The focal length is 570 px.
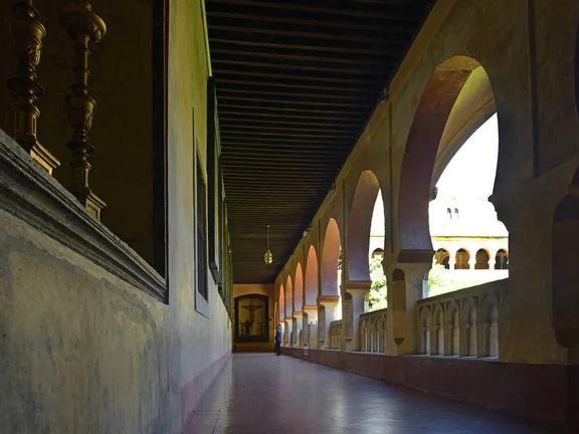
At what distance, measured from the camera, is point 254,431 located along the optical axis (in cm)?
415

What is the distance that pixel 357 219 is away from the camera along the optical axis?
1206 centimetres

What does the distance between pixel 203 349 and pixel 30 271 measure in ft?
20.5

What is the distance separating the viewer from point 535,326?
14.7 feet

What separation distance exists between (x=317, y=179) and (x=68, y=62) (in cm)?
1070

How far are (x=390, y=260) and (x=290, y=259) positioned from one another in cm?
1776

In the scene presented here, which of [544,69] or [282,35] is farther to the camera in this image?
[282,35]

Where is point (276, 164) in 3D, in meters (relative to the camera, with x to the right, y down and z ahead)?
(-0.28, -1.18, 12.72)

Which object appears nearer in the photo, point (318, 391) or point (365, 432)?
point (365, 432)

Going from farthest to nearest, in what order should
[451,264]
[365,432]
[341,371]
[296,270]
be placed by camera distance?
[451,264] > [296,270] > [341,371] > [365,432]

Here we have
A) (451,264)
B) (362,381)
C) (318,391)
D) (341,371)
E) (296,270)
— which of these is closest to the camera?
(318,391)

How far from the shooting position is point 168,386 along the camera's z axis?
3333mm

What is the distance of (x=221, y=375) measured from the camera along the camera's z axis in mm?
10788

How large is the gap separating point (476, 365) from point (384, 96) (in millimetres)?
4590

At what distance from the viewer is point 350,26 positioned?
707 centimetres

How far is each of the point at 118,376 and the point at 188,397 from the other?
2.98 metres

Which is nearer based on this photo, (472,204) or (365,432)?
(365,432)

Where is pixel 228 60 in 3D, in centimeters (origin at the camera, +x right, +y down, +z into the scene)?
(-86, -222, 806)

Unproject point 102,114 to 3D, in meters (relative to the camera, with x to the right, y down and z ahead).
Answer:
(-1.13, -0.62, 3.41)

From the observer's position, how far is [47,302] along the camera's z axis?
1.23 metres

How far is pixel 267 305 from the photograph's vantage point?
1517 inches

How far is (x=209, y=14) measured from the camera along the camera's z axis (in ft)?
22.6

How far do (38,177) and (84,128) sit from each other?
1.18m
